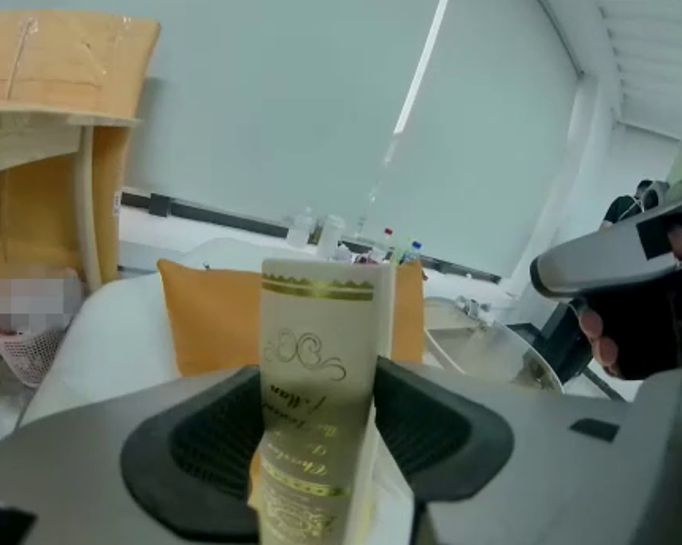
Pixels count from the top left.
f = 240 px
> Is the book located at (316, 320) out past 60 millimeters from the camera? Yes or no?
Yes.
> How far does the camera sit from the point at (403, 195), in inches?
~42.7 inches.
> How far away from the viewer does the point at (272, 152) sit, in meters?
~0.760 meters.
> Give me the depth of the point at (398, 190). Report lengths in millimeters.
~1061 millimeters.
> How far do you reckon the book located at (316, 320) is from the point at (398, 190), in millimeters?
~1087 millimeters.
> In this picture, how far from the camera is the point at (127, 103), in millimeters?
~366 millimeters.
